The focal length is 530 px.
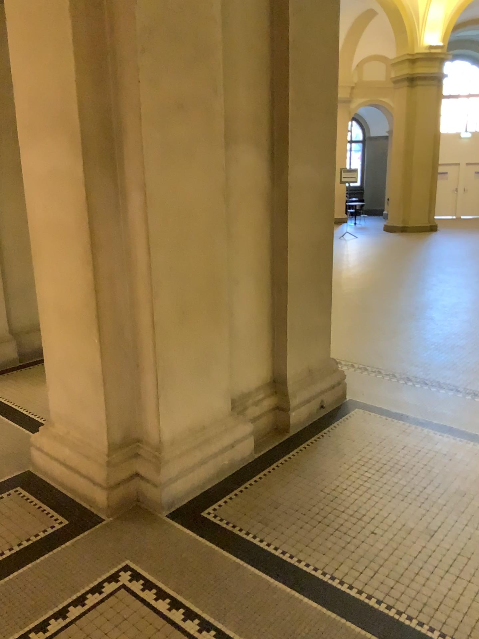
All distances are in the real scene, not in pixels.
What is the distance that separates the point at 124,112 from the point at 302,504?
2012 millimetres

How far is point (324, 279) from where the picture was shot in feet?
11.8

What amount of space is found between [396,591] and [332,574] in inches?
10.0

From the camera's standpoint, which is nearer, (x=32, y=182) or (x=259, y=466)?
(x=32, y=182)

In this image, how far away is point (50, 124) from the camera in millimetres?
2379

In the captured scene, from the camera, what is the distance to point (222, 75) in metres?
2.64

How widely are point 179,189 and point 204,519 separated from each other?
1564 mm

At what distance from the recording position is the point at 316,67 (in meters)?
3.18

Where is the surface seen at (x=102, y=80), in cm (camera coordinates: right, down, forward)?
(-58, -99, 225)

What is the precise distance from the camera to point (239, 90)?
9.25ft

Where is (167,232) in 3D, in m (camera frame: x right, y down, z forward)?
(-0.33, -0.37, 2.47)

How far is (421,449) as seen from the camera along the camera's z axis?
123 inches

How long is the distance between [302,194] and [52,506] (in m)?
2.24

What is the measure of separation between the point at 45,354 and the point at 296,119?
195 cm

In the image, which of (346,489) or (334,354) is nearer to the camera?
(346,489)

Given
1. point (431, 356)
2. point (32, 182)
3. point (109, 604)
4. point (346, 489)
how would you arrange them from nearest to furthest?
point (109, 604) → point (32, 182) → point (346, 489) → point (431, 356)

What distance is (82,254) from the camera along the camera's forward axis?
7.97 ft

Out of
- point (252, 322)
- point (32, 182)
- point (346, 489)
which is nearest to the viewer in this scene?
point (32, 182)

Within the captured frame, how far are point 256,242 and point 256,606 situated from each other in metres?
1.91

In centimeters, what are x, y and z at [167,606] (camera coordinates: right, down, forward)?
(-27, 111, 201)

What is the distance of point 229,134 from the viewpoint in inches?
110

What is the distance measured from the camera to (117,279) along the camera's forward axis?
2.47m

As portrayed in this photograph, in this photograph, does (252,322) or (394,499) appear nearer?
(394,499)
